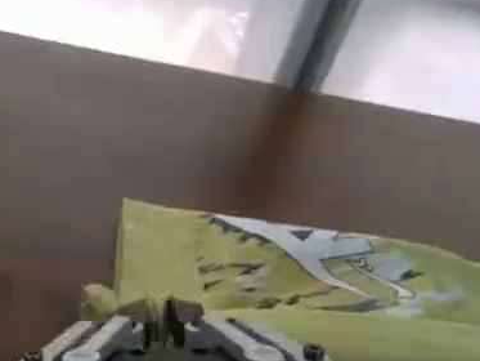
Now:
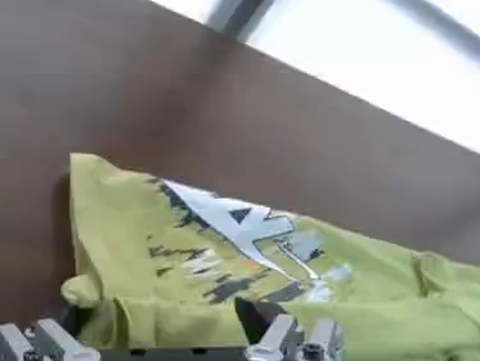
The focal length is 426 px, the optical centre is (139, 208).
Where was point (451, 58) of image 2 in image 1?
out of view
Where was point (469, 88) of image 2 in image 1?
out of view
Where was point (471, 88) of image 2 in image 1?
out of view
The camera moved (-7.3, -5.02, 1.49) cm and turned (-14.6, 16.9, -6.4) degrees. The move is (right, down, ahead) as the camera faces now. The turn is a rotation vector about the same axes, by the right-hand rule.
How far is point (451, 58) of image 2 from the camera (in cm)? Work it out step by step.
In image 1: out of view, so can't triangulate
Depth ≈ 92.4 cm
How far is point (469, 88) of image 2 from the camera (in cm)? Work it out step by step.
In image 1: out of view, so can't triangulate
Depth ≈ 100.1 cm
